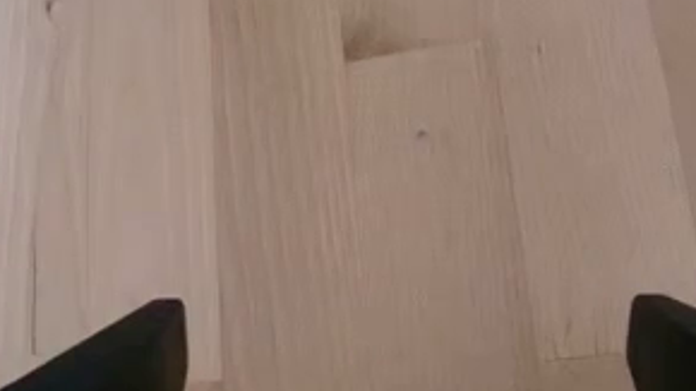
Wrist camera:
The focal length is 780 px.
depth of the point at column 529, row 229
About 226mm.

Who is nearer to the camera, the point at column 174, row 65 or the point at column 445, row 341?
The point at column 445, row 341.

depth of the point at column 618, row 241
About 219mm.

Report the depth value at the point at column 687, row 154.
About 220mm.

